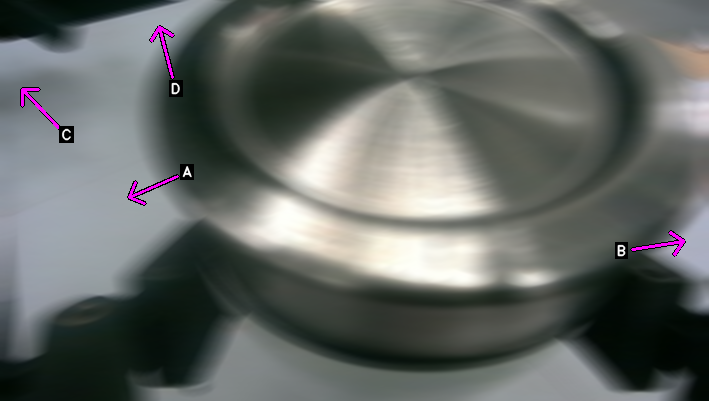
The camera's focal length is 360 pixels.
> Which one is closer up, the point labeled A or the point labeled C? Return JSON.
{"result": "point labeled A"}
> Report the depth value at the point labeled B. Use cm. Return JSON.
{"result_cm": 20.7}
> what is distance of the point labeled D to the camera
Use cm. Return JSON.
{"result_cm": 38.1}
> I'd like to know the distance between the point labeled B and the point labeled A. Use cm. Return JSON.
{"result_cm": 33.9}
